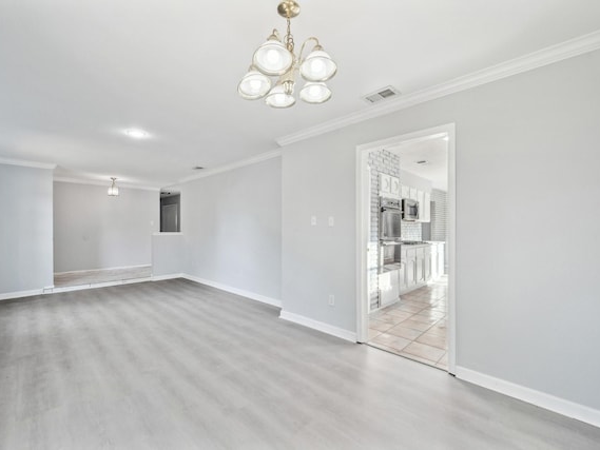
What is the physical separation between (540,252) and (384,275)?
8.44 feet

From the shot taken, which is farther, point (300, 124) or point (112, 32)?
point (300, 124)

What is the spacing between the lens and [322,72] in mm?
1531

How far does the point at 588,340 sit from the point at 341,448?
6.08 feet

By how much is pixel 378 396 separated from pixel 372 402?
0.30ft

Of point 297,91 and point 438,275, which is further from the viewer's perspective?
point 438,275

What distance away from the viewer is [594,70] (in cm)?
200

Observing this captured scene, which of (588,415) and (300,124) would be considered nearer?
(588,415)

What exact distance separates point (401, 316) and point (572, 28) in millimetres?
3560

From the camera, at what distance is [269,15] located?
171 centimetres

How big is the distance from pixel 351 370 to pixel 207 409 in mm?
1315

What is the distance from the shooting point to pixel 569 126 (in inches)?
81.9

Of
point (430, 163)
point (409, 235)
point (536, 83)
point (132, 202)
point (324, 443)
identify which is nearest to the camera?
point (324, 443)

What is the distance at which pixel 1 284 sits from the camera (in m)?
5.05

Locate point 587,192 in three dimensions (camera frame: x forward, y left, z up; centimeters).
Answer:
(202, -199, 23)

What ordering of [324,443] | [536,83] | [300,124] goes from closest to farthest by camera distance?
1. [324,443]
2. [536,83]
3. [300,124]

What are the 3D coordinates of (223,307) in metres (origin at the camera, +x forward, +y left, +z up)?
(4.74, 1.30, -1.38)

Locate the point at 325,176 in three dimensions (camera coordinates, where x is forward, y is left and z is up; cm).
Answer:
(367, -32, 63)

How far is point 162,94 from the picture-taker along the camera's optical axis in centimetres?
271

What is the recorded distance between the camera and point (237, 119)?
3.38m

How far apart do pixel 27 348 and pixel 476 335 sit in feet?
15.2

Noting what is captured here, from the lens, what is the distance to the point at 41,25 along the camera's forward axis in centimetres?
174

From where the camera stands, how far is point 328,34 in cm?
190
